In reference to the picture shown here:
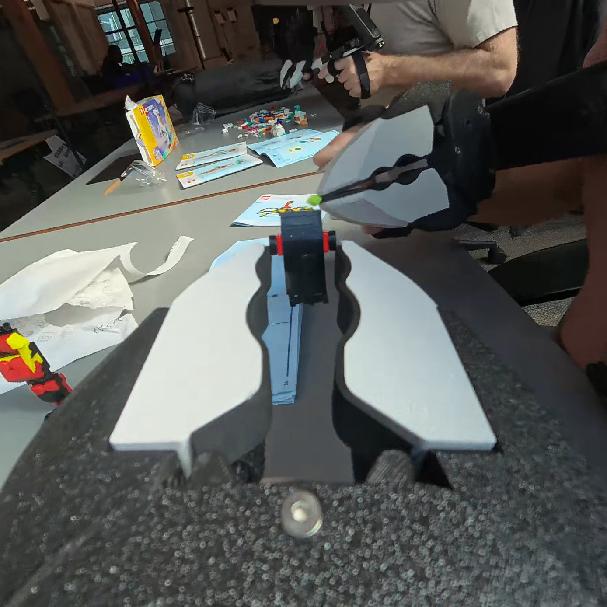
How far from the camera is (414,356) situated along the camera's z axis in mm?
80

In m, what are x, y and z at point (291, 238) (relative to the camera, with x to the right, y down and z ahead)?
(-0.004, -0.025, 0.129)

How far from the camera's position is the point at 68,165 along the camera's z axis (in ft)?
10.638

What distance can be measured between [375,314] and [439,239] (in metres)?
0.326

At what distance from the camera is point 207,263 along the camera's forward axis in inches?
17.32

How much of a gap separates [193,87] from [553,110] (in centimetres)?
142.6

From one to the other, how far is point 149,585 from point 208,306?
5.9 centimetres

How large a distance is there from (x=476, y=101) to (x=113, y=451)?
267mm

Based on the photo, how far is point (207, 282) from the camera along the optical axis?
0.102m

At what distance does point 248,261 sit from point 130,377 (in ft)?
0.161

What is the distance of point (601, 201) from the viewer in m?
0.206

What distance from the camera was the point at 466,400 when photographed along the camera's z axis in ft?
0.235

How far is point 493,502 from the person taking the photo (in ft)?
0.189

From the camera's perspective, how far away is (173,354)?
81 millimetres

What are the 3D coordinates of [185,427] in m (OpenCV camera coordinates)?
(-0.021, 0.022, 0.067)

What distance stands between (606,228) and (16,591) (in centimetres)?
27.8

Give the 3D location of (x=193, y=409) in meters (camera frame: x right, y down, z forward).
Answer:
(-0.021, 0.020, 0.070)

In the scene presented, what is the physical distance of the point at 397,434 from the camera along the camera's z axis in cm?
6.7
